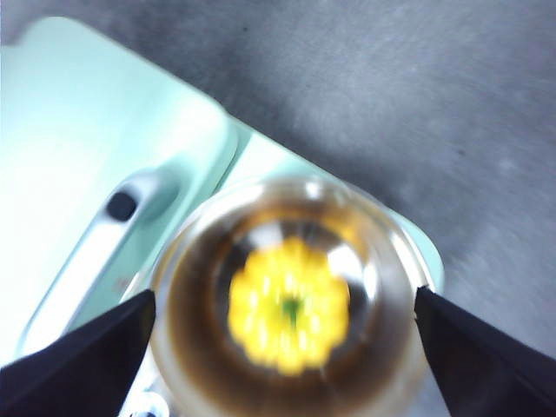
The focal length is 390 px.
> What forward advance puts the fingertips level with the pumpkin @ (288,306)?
0.094 meters
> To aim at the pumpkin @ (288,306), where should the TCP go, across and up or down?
right 0.002 meters / down 0.069 meters
